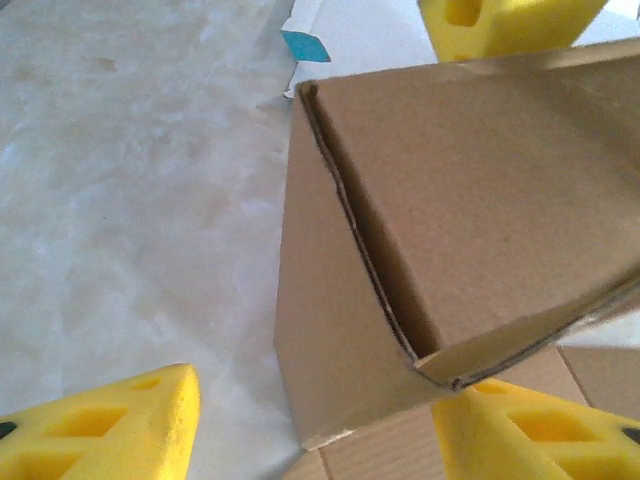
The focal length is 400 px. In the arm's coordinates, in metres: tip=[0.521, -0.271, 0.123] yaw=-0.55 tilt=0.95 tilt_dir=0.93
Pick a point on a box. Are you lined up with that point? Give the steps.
Box: pixel (461, 230)
Going straight down, the gripper lands at: (316, 386)
Error right in the image ≈ 0.014 m
Error up in the image ≈ 0.014 m
Image right, in the arm's axes = (cos(yaw), sin(yaw)) = (cos(-0.55), sin(-0.55)) = (0.853, -0.523)
Image up, in the arm's axes = (-sin(yaw), cos(yaw)) = (0.523, 0.853)
Move = error right * image right + error up * image up = 0.014 * (0.853, -0.523) + 0.014 * (0.523, 0.853) = (0.019, 0.005) m
Target = tip + move = (0.521, -0.271) + (0.019, 0.005) = (0.540, -0.266) m
Length of the move = sqrt(0.019^2 + 0.005^2) = 0.01965 m
Lined up (within 0.02 m)? 0.01965 < 0.02, so yes
